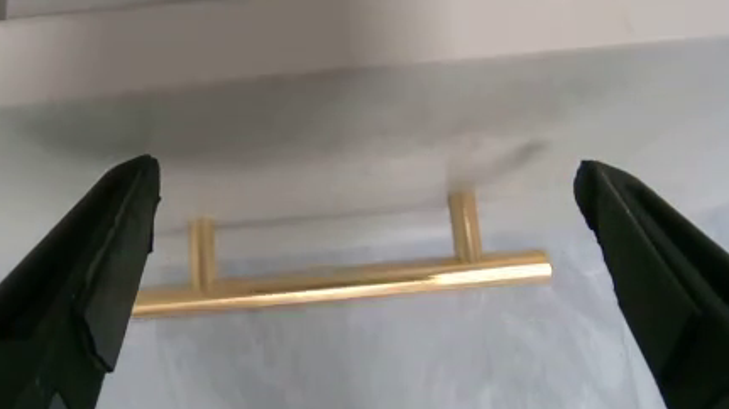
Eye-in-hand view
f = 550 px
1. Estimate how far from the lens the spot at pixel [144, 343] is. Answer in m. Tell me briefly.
About 0.630 metres.
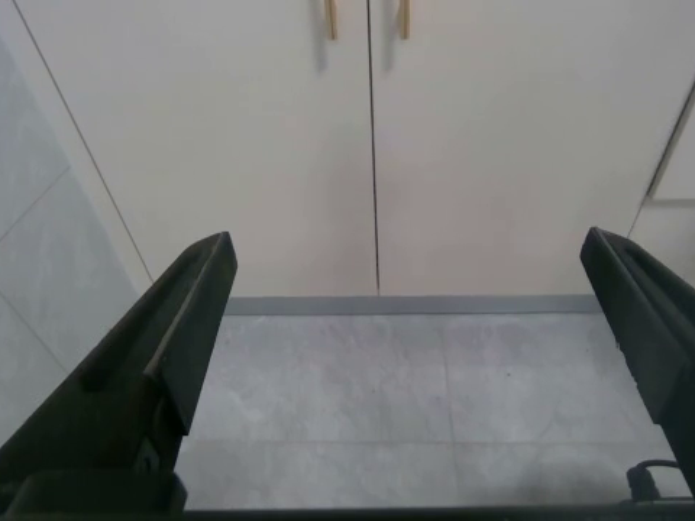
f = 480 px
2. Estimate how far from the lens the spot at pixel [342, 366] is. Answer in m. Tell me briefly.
About 0.904 metres.
